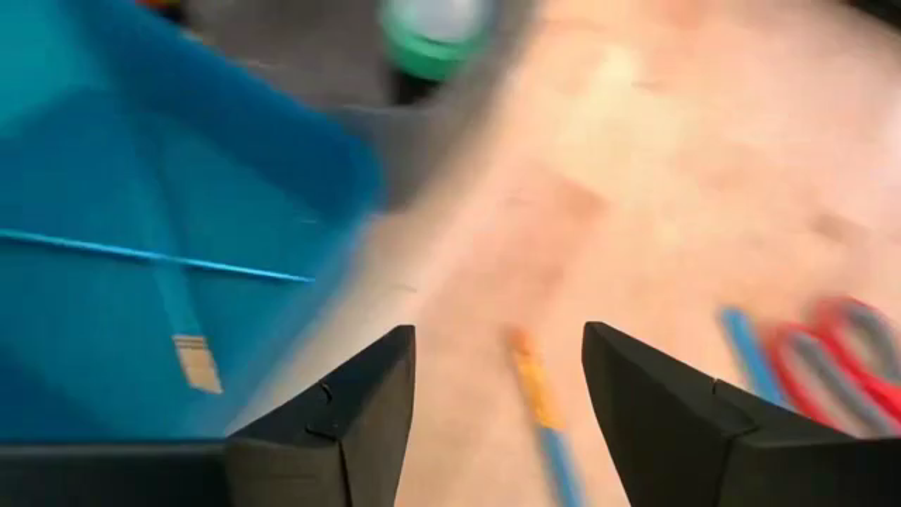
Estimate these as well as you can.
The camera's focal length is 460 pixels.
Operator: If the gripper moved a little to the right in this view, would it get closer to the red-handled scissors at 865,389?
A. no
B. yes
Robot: B
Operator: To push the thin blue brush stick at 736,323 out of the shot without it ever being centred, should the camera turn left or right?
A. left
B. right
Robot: A
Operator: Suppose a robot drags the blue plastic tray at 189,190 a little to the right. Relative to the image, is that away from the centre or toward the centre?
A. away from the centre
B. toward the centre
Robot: B
